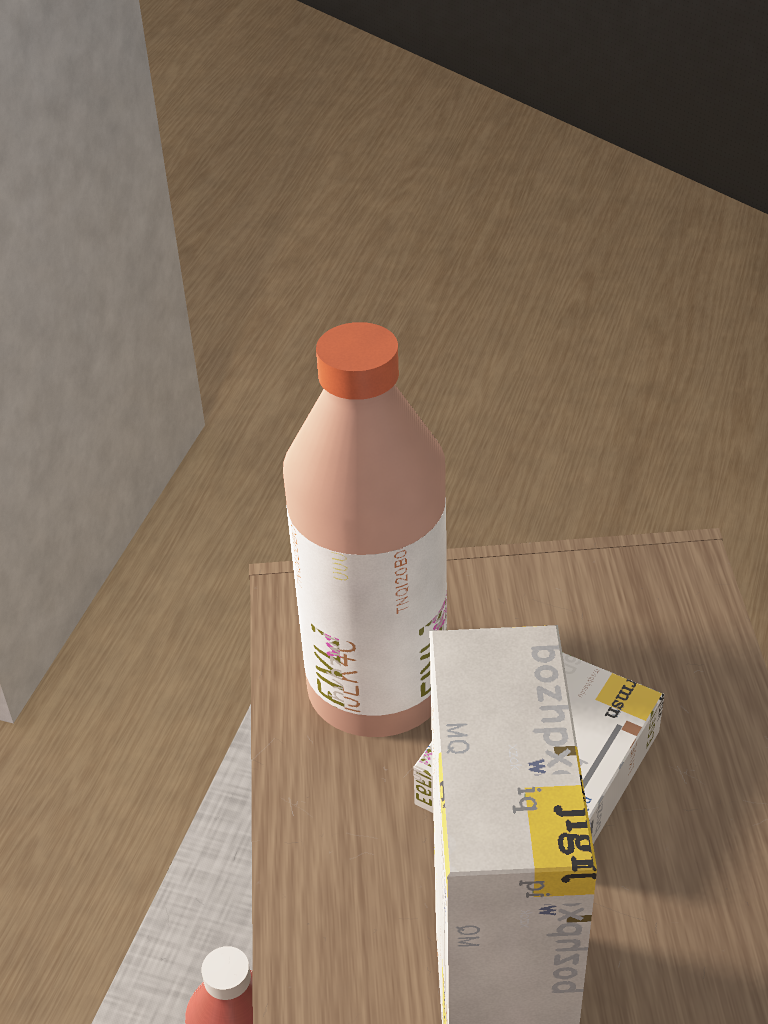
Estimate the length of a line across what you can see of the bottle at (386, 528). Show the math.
Physical size ≈ 6.2 cm
Edges: (290, 532), (445, 526)
Size in the image = √((445 - 290)² + (532 - 526)²) = 155 px
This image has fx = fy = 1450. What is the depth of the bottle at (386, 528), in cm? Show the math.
Distance from the camera = focal length × physical size / size in the image = 1450 × 6.2 / 155 = 58.0 cm
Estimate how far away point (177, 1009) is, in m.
1.106
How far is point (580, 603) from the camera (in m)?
0.688
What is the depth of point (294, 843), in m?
0.595
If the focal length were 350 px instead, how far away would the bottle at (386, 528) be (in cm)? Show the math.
Distance from the camera = focal length × physical size / size in the image = 350 × 6.2 / 155 = 14.0 cm
